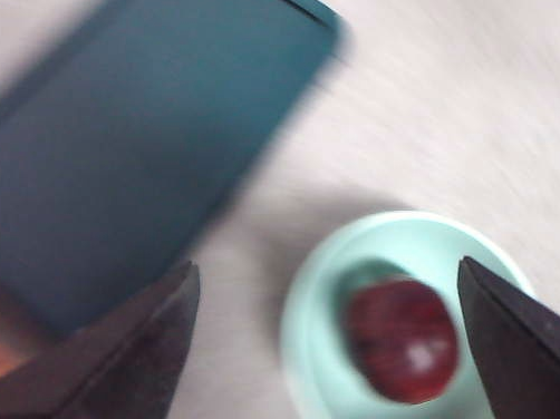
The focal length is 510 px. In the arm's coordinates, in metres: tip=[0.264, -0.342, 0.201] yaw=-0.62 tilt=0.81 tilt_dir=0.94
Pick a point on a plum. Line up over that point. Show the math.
Plum: pixel (403, 339)
Going straight down, the gripper lands at: (334, 343)
Offset right in the image ≈ 0.031 m
Offset up in the image ≈ -0.004 m
Image right, in the arm's axes = (cos(yaw), sin(yaw)) = (cos(-0.62), sin(-0.62)) = (0.814, -0.581)
Image up, in the arm's axes = (-sin(yaw), cos(yaw)) = (0.581, 0.814)
Move = offset right × image right + offset up × image up = 0.031 × (0.814, -0.581) + (-0.004) × (0.581, 0.814) = (0.023, -0.021) m
Target = tip + move = (0.264, -0.342) + (0.023, -0.021) = (0.287, -0.363) m
Distance to move = √(0.023² + (-0.021)²) = 0.031 m
Lined up to begin with (within 0.02 m)? 0.031 ≥ 0.02, so no
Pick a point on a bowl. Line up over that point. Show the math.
Bowl: pixel (312, 330)
Going straight down, the gripper lands at: (334, 343)
Offset right in the image ≈ -0.012 m
Offset up in the image ≈ 0.006 m
Image right, in the arm's axes = (cos(yaw), sin(yaw)) = (cos(-0.62), sin(-0.62)) = (0.814, -0.581)
Image up, in the arm's axes = (-sin(yaw), cos(yaw)) = (0.581, 0.814)
Move = offset right × image right + offset up × image up = -0.012 × (0.814, -0.581) + 0.006 × (0.581, 0.814) = (-0.006, 0.012) m
Target = tip + move = (0.264, -0.342) + (-0.006, 0.012) = (0.258, -0.330) m
Distance to move = √((-0.006)² + 0.012²) = 0.013 m
Lined up to begin with (within 0.02 m)? 0.013 < 0.02, so yes
